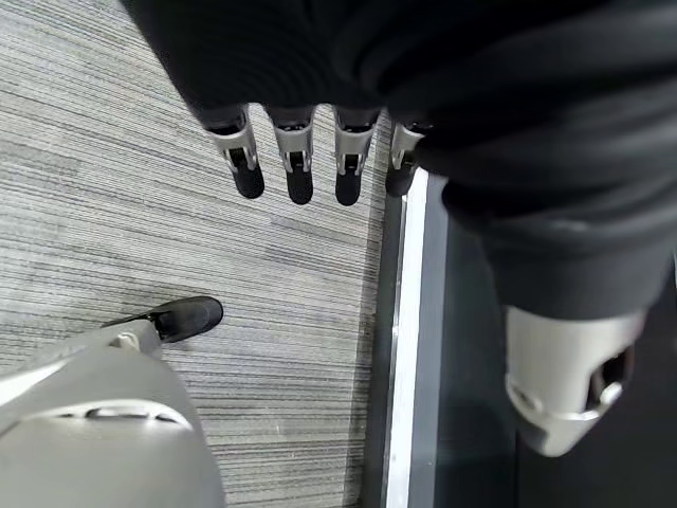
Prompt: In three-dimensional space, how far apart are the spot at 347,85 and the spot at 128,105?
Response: About 66.8 cm

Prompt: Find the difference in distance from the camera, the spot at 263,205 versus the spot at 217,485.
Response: About 55.5 cm

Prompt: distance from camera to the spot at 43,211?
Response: About 50.1 cm

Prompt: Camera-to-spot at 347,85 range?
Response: About 6.8 cm

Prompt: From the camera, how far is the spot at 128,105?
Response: About 56.7 cm

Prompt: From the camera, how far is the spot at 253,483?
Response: About 60.8 cm

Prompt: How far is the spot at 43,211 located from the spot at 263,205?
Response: About 33.6 cm

